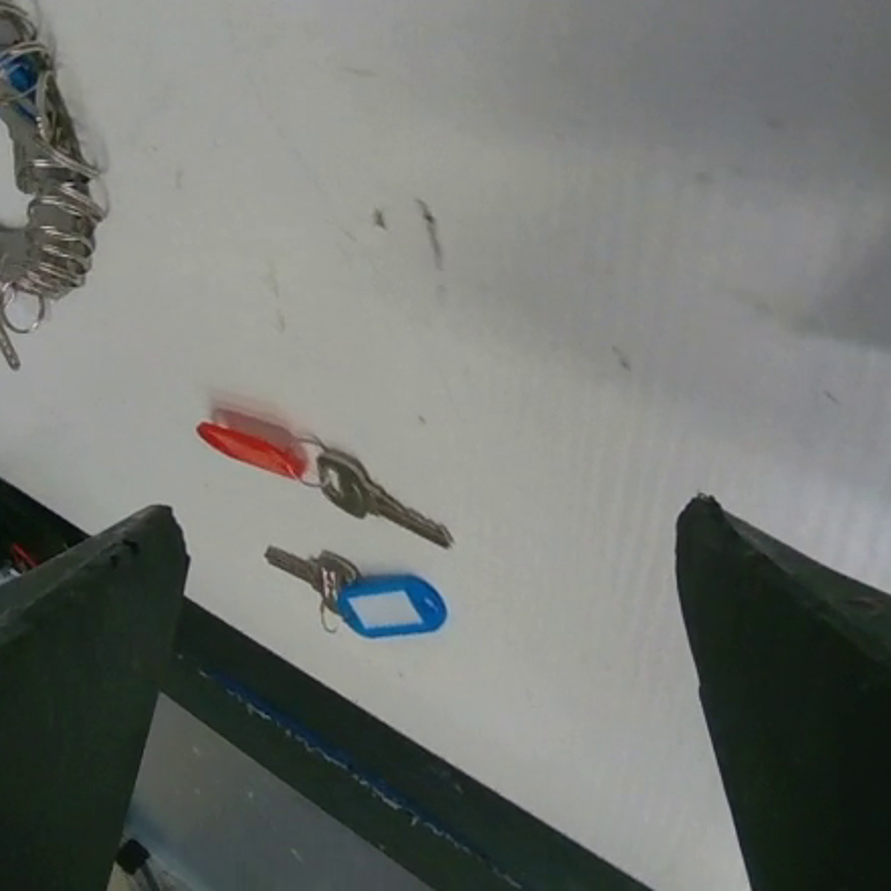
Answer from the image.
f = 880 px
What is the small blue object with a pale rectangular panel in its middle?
A plastic key tag
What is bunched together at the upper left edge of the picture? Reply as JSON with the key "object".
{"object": "metal rings with keys"}
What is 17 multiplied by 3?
51
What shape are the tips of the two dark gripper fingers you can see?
The fingers taper to narrow, blunt points.
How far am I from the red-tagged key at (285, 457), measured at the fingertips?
about 16.1 cm
